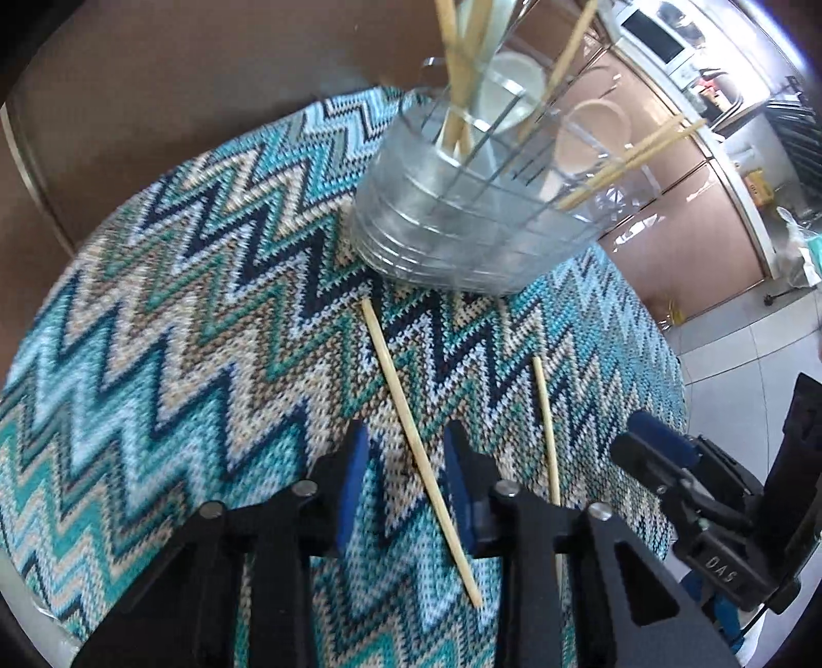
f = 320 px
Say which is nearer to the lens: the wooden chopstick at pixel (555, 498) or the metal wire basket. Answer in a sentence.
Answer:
In the comparison between the wooden chopstick at pixel (555, 498) and the metal wire basket, the closer to the camera is the metal wire basket.
